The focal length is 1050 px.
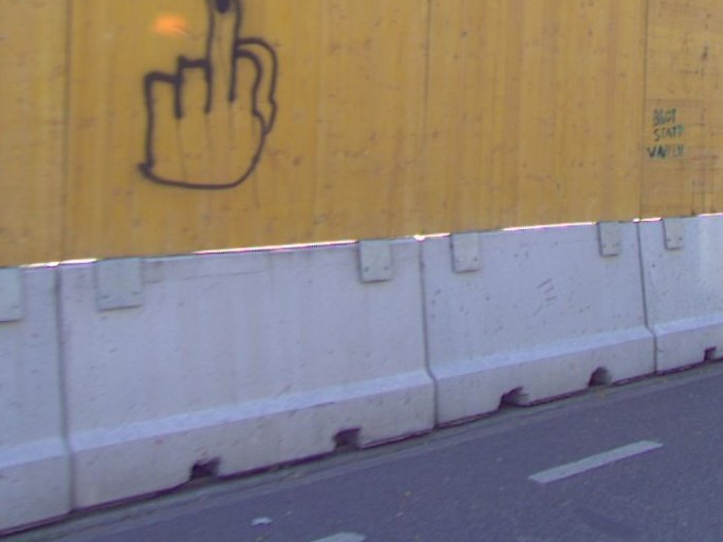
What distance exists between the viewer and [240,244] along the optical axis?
5.08 m

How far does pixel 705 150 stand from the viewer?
7390 millimetres

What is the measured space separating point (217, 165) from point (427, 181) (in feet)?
4.28

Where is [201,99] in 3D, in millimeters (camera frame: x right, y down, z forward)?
(-741, -767, 4867)

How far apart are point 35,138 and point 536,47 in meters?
3.09

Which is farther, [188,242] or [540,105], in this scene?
[540,105]

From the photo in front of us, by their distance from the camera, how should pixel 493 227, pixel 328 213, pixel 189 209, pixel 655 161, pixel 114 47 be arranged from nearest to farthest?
pixel 114 47 < pixel 189 209 < pixel 328 213 < pixel 493 227 < pixel 655 161

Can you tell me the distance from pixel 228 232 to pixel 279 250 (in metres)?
0.30

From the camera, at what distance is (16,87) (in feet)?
14.3

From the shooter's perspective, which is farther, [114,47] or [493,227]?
[493,227]

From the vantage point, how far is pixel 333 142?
210 inches

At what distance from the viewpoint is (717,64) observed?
7393mm

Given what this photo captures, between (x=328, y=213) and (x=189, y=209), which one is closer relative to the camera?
(x=189, y=209)

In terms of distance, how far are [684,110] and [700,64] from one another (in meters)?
0.38

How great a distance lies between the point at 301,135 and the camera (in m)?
5.22

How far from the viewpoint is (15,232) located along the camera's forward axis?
175 inches

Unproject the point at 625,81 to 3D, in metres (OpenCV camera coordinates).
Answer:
(1.74, -1.19, 6.75)

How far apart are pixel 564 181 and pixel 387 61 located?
5.36 ft

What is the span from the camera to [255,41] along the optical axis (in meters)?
4.95

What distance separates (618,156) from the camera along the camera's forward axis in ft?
22.4

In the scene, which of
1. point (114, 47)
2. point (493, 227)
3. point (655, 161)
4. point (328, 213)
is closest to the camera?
point (114, 47)

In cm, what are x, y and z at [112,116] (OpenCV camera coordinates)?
(-109, -66, 463)

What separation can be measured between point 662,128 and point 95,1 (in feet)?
13.4
